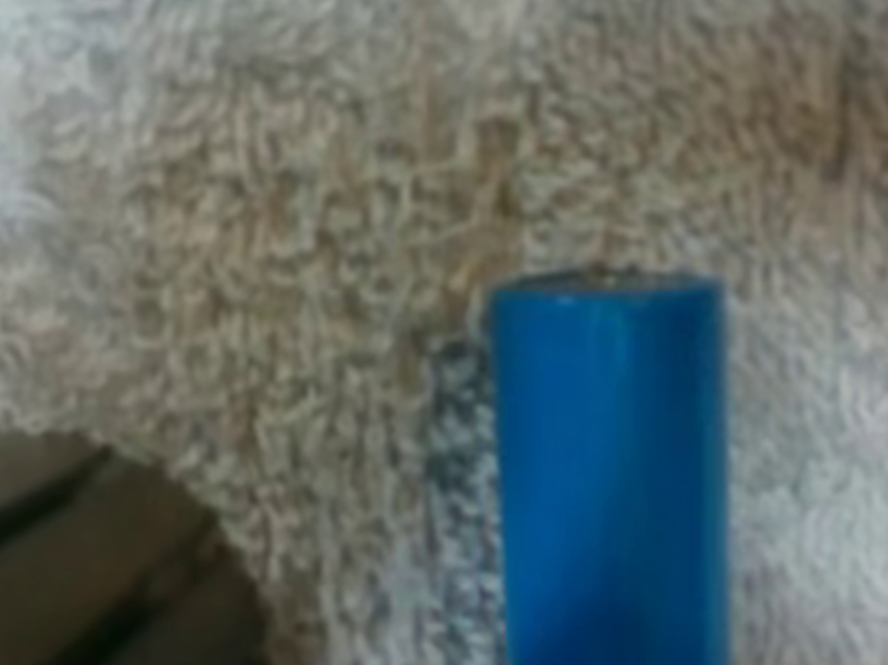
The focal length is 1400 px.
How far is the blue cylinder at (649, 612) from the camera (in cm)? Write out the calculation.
Physical span ≈ 1.4 cm
Opposite edges: (507, 615), (726, 611)
Span in pixels = √((726 − 507)² + (615 − 611)²) = 219 px
Depth = focal length × physical span ÷ span in pixels = 1400 × 1.4 ÷ 219 = 8.9 cm
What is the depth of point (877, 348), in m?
0.113
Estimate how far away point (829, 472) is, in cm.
11.5
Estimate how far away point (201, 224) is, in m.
0.111
